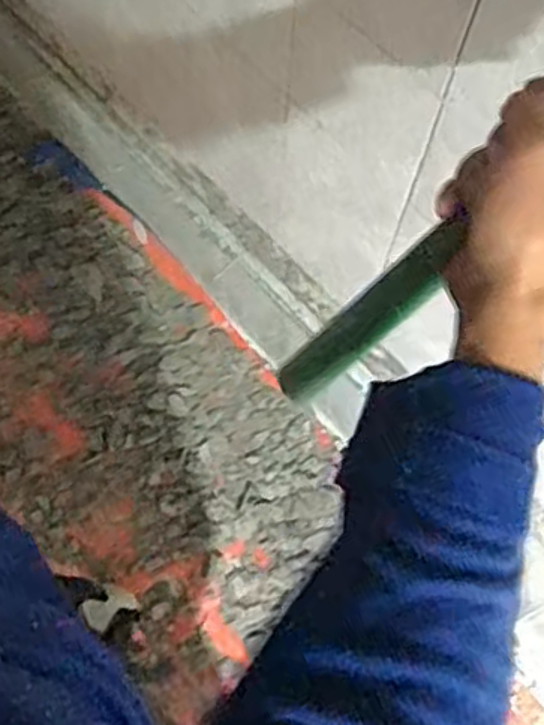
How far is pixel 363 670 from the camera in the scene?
327 millimetres

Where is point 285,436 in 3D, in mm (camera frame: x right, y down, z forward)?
(24, 118, 1476)

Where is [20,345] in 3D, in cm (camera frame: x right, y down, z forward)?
(-44.5, -3.8, 153.6)

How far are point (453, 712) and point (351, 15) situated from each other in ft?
1.52

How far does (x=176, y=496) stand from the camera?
1462 mm

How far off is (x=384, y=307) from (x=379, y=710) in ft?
0.60

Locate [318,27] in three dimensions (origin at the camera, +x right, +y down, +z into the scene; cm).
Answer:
(3.6, -26.2, 63.1)

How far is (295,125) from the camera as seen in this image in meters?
0.78

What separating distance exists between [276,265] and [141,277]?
466mm

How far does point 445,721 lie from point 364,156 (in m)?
0.49

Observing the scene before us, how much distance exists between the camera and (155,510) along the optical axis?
4.779 feet

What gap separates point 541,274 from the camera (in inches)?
13.13

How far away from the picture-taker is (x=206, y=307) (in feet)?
5.08

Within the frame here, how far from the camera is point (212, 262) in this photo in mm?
1550

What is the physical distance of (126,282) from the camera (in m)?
1.56

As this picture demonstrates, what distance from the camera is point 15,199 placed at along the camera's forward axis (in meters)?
1.60
